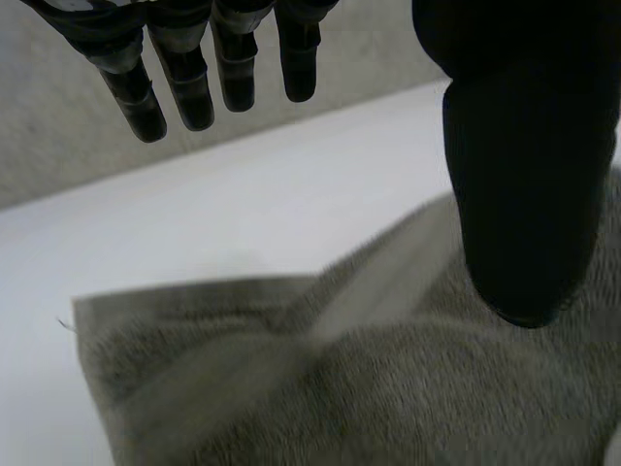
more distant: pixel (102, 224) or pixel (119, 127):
pixel (119, 127)
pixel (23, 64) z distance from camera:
0.517 m
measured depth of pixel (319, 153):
0.614 m
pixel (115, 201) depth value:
0.542 m
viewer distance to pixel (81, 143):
0.583 m
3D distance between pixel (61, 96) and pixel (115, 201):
0.176 m
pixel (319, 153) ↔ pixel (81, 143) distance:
0.370 m
